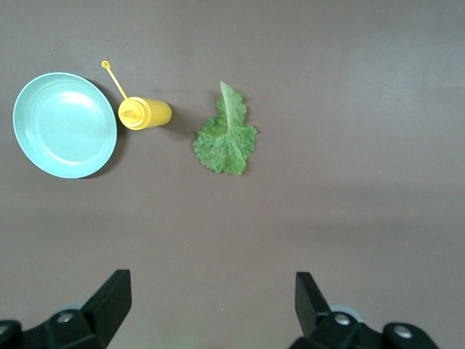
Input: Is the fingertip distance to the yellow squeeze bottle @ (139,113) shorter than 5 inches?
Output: no
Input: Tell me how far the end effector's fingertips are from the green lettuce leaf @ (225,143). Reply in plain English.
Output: 15.4 inches.
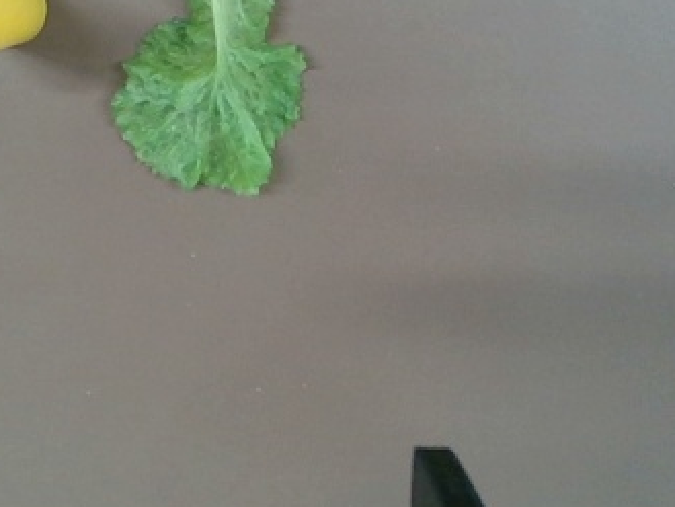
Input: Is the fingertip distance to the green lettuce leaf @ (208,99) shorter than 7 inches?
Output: no
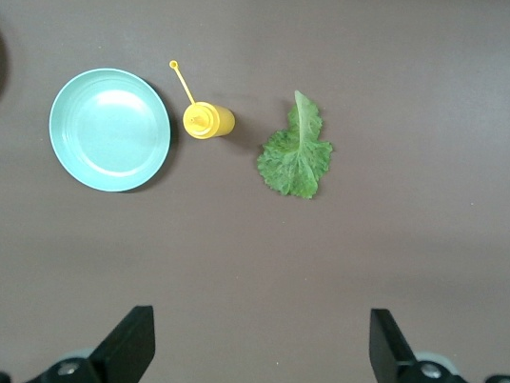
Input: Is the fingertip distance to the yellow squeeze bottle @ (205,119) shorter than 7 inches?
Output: no
